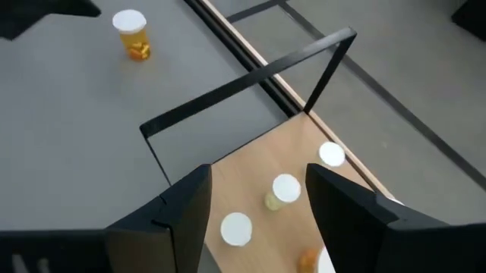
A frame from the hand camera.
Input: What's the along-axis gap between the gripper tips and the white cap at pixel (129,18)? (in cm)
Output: About 30.1cm, forward only.
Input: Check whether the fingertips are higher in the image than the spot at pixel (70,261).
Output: Yes.
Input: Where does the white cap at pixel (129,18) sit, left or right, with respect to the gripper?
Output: Going by the photo, left.
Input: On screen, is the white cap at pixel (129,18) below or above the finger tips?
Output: The white cap at pixel (129,18) appears above the finger tips in the photo.
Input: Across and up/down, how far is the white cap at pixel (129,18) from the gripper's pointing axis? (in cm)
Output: Move the gripper 17.6cm left and 9.1cm up.
